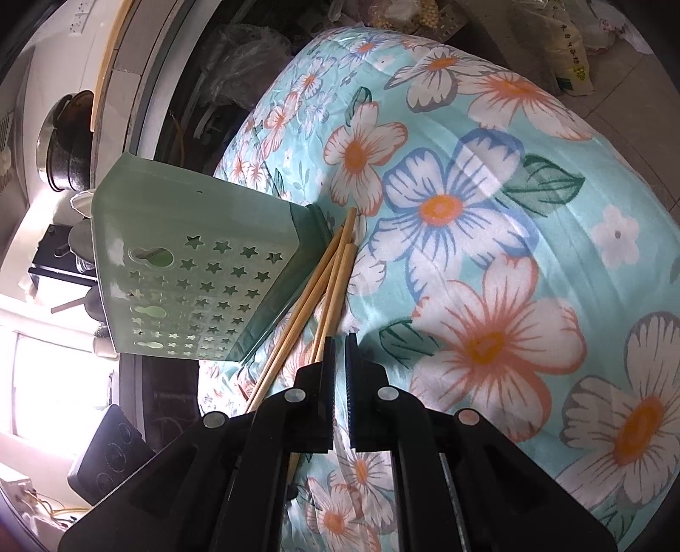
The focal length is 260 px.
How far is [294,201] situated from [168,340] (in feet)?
0.542

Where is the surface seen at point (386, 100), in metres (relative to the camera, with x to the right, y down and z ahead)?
(0.029, -0.105, 0.124)

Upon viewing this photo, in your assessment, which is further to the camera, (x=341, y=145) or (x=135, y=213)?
(x=341, y=145)

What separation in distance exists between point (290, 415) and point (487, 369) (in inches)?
2.70

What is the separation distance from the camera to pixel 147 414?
2.928ft

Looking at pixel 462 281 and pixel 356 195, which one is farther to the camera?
pixel 356 195

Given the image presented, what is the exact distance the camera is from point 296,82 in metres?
0.228

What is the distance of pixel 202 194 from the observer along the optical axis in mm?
129

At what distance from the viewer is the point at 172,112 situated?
0.579 meters

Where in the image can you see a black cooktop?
[111,450]

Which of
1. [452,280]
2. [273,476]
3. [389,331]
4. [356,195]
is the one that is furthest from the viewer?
[356,195]

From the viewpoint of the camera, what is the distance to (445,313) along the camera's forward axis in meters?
0.094

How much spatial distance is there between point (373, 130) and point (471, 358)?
0.125 m

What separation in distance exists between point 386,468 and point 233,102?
66.8cm

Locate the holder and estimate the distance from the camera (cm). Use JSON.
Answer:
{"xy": [191, 272], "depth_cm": 14.2}

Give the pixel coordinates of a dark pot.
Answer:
[64, 145]

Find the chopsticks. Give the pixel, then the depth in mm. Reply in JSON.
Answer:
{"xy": [336, 276], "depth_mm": 146}

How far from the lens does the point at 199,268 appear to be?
0.143 m

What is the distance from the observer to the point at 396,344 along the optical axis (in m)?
0.111

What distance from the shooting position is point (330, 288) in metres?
0.148

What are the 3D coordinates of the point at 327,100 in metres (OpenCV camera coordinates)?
(-0.007, -0.144, 0.173)
